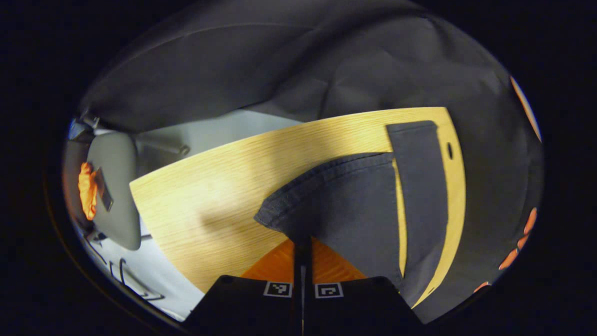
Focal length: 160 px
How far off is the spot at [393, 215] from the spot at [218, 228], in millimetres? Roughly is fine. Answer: 230 millimeters
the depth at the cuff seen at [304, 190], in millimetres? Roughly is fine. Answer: 160 millimeters
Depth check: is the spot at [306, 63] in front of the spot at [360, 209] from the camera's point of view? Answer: no
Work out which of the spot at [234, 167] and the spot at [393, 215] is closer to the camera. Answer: the spot at [234, 167]
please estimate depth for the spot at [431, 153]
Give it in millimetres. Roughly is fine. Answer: 253 millimeters
